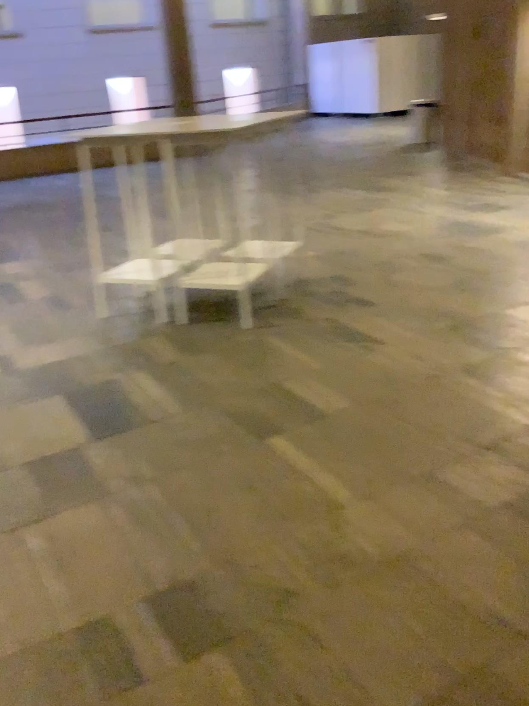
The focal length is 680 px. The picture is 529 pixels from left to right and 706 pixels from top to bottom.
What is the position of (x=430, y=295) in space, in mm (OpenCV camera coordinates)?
(1093, -381, 4449)

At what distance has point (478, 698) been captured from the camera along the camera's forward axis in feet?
5.47

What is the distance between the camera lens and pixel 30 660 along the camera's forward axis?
1894 mm

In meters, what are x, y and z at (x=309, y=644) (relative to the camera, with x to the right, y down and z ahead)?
(0.12, 0.80, 1.87)

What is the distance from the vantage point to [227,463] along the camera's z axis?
278 cm

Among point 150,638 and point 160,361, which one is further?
point 160,361

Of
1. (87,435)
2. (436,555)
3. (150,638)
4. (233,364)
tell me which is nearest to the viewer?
(150,638)

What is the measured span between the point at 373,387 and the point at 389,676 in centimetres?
171

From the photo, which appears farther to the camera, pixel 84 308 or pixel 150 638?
pixel 84 308

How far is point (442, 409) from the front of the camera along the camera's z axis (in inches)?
120

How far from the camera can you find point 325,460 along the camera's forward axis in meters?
2.74

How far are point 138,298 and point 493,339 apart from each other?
8.17ft

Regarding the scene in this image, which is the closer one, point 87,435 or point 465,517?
point 465,517

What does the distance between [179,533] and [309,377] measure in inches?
52.0

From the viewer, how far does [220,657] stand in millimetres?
1850

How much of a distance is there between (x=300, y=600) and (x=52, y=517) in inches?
40.0

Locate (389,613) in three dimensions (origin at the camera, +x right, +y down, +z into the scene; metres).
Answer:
(0.36, 0.75, 1.95)

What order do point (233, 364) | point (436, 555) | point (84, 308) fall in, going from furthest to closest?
point (84, 308), point (233, 364), point (436, 555)

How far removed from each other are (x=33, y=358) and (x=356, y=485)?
7.41 ft

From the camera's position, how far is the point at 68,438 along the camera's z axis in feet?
10.0

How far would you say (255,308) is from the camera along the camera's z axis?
452cm

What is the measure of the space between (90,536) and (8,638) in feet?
1.53

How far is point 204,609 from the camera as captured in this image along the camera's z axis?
6.64ft
